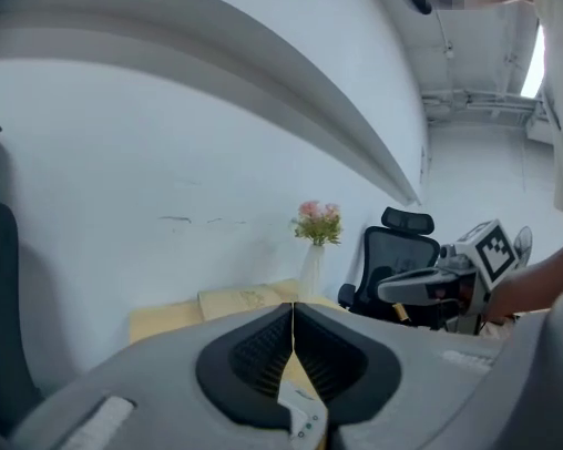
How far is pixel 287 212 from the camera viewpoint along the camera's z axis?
636 mm

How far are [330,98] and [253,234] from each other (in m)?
0.575

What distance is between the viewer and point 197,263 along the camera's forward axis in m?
0.460

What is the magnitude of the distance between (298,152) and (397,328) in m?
0.642

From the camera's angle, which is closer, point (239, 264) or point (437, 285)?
point (437, 285)

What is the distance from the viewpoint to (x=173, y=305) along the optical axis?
0.426 meters

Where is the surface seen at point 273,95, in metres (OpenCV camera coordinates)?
(-0.035, -0.441, 0.484)

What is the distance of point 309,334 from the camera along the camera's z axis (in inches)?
3.14

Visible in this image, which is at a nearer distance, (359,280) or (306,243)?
(306,243)

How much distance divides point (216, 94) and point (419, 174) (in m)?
2.449

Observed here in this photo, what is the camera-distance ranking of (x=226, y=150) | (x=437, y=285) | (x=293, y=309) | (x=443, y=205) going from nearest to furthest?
(x=293, y=309), (x=437, y=285), (x=226, y=150), (x=443, y=205)

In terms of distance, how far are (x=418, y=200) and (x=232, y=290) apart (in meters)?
2.757

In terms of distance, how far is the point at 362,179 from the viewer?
0.988m

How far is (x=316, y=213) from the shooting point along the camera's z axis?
1.494 ft

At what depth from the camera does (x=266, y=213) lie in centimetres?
57.7

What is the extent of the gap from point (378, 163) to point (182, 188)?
4.104ft

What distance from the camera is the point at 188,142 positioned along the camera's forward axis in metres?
0.377

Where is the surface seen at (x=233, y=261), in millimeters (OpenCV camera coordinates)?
(-157, 117, 532)

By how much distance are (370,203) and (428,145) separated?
2.551 meters

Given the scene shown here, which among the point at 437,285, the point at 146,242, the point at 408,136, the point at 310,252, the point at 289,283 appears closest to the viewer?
the point at 437,285

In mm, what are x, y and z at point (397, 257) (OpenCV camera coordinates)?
(778, 228, 967)

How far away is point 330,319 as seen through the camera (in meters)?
0.075

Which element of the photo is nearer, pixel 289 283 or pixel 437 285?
pixel 437 285
